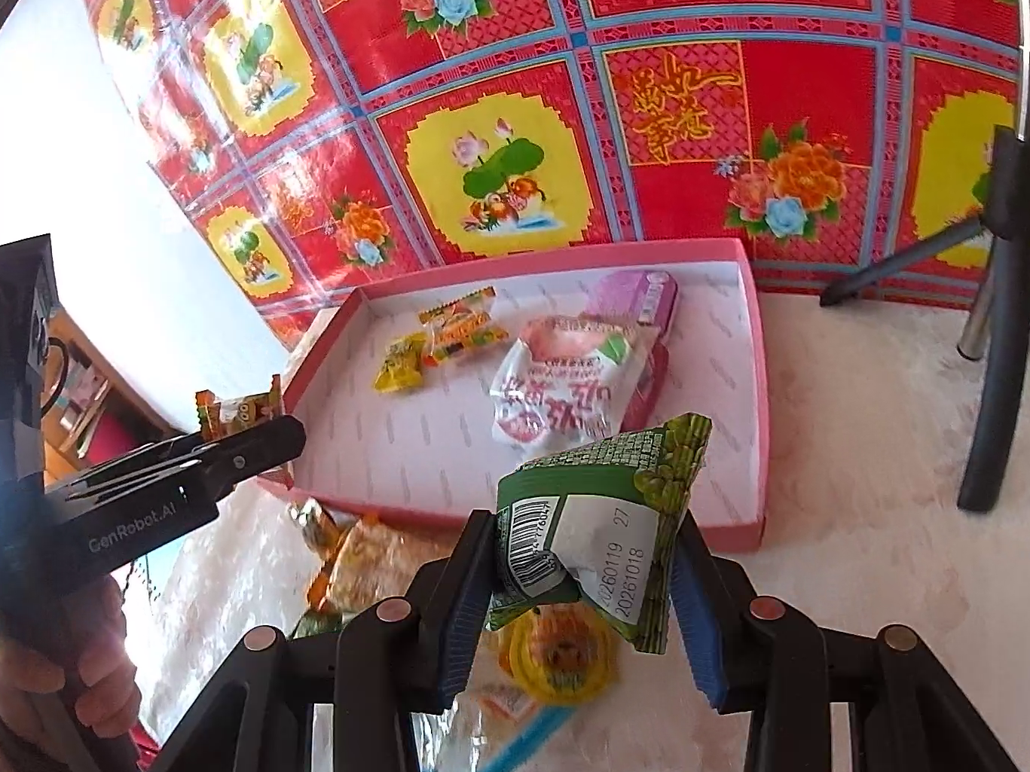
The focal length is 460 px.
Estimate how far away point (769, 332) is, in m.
0.235
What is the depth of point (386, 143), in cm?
23.7
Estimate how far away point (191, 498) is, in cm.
9.8
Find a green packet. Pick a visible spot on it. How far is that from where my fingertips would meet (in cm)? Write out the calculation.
Where the fingertips would meet: pixel (588, 527), depth ≈ 12.9 cm
Green packet: pixel (588, 520), depth ≈ 9.5 cm
Forward = object depth − fingertip depth = 9.5 − 12.9 = -3.4 cm
Right of the fingertips ≈ 0.0 cm
Down from the fingertips ≈ -1.1 cm
Straight-line distance = √(forward² + right² + down²) = √((-3.4)² + 0.0² + (-1.1)²) = 3.6 cm
